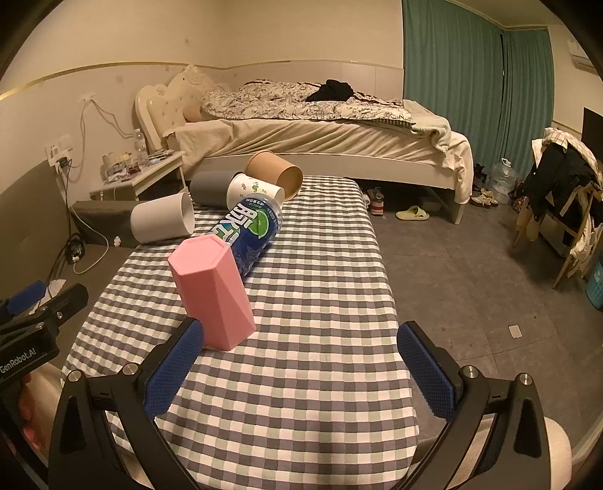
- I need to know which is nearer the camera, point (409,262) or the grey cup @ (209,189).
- the grey cup @ (209,189)
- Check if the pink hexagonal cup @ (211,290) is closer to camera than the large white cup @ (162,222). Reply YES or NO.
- YES
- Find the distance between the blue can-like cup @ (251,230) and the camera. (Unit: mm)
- 258 mm
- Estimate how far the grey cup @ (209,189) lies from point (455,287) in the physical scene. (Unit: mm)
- 1071 mm
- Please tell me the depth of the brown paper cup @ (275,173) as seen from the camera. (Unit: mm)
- 391 mm
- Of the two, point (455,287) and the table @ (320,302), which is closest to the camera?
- the table @ (320,302)
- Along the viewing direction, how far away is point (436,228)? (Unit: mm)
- 1296 mm
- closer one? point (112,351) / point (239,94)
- point (112,351)
